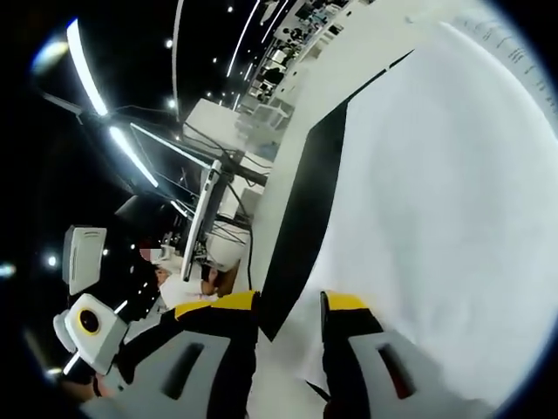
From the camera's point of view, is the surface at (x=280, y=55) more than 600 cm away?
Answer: no
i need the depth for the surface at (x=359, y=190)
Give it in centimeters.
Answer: 13.5 cm
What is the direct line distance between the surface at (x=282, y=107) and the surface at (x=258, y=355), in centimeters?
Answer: 312.7 cm
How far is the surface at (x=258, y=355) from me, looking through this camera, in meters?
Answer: 0.168 m
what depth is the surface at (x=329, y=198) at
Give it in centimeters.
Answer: 17.3 cm
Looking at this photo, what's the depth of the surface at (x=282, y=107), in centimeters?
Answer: 265.8 cm
